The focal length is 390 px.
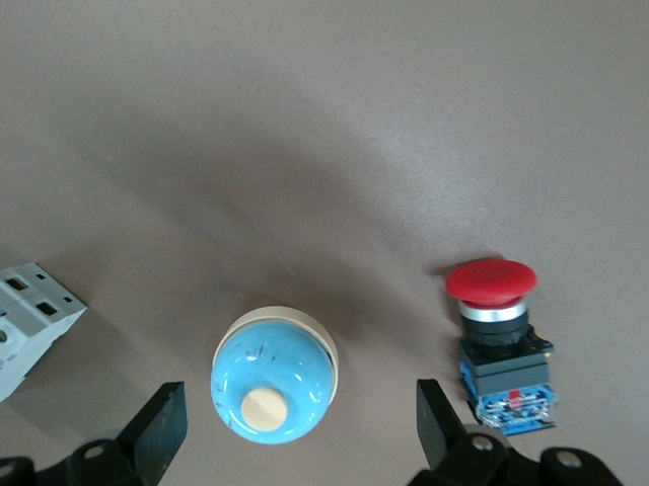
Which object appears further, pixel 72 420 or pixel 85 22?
pixel 72 420

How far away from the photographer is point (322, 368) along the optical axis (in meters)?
0.180

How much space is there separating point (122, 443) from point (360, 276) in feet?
0.397

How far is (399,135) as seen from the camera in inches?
7.21

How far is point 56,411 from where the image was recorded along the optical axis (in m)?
0.217

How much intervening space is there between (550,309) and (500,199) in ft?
0.205

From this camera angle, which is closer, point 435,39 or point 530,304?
point 435,39

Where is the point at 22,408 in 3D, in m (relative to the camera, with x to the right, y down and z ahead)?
(-0.169, 0.091, 0.217)

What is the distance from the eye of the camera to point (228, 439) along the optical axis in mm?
217

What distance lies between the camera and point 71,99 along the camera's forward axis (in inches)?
7.25

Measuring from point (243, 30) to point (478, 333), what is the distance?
0.172 metres

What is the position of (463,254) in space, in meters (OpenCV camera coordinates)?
(0.068, 0.005, 0.193)

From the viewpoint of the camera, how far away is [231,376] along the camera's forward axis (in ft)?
0.565

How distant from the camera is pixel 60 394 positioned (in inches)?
8.44

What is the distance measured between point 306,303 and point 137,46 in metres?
0.145

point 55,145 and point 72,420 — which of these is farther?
point 72,420

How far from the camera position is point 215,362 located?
0.594 feet

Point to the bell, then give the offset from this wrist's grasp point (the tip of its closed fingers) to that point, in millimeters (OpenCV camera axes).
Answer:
(274, 390), offset (-12, 3, 4)
